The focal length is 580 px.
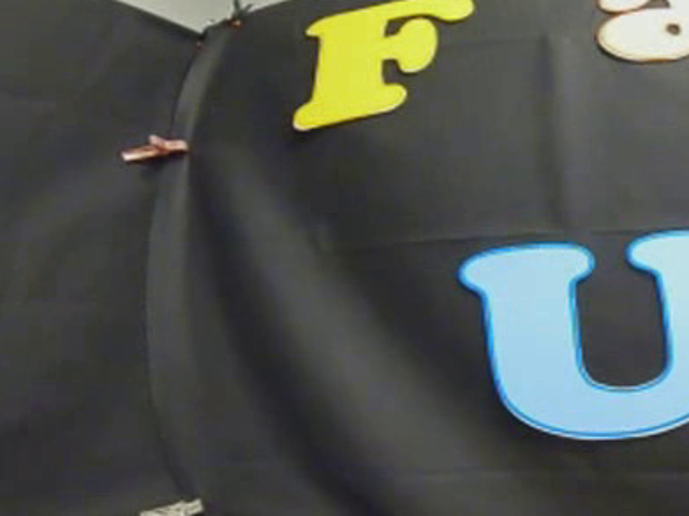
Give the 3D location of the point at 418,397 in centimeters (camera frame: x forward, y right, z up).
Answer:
(75.4, 9.8, -21.8)

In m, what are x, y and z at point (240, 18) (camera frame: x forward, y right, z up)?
(1.117, -0.271, 0.578)

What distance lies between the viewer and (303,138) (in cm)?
92.3

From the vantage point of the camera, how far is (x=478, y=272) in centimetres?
72.7

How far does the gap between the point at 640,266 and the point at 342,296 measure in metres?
0.427

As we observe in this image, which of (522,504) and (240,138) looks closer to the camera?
(522,504)

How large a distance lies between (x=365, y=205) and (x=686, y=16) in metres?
0.559

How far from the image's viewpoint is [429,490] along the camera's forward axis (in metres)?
0.706

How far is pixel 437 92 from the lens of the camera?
0.807m

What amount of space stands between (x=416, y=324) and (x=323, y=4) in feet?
2.364

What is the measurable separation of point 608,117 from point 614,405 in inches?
17.18

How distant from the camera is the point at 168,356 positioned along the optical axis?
940mm

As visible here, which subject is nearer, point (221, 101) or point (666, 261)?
point (666, 261)

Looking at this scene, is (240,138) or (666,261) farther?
(240,138)

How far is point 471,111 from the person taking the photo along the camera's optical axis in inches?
30.41

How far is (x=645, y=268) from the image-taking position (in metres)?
0.609

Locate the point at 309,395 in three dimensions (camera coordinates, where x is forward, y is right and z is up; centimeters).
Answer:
(81.2, -5.9, -22.3)

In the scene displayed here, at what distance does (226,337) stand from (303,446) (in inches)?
9.55

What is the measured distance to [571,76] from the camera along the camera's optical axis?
0.703 metres

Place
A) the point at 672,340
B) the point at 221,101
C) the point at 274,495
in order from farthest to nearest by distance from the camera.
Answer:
1. the point at 221,101
2. the point at 274,495
3. the point at 672,340

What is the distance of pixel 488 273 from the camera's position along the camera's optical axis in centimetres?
71.9

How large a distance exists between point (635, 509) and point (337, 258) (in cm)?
58.5

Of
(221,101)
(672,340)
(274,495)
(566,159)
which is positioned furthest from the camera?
(221,101)
